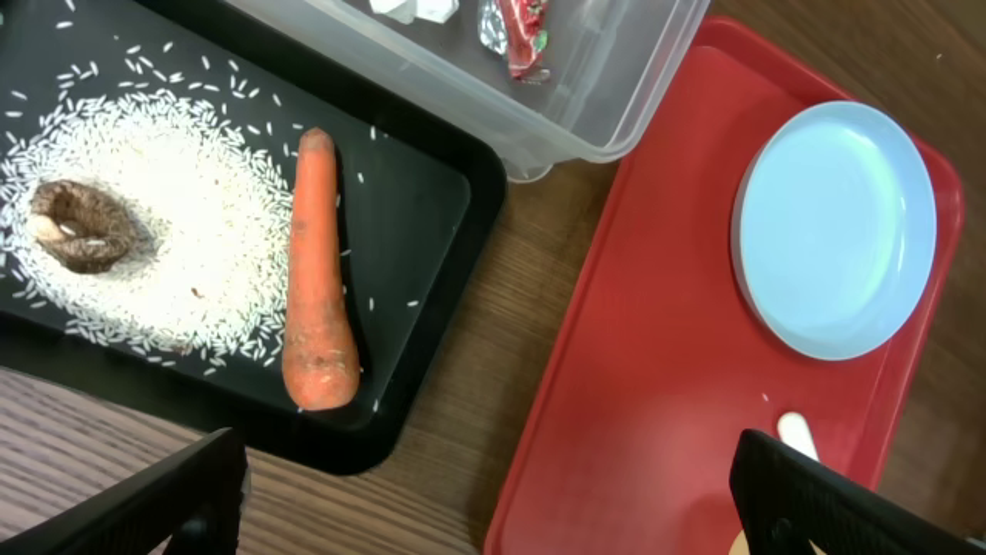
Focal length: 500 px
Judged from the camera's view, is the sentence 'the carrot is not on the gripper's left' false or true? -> false
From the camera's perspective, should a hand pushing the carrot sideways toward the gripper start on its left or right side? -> left
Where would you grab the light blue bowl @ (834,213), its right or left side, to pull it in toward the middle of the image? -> left
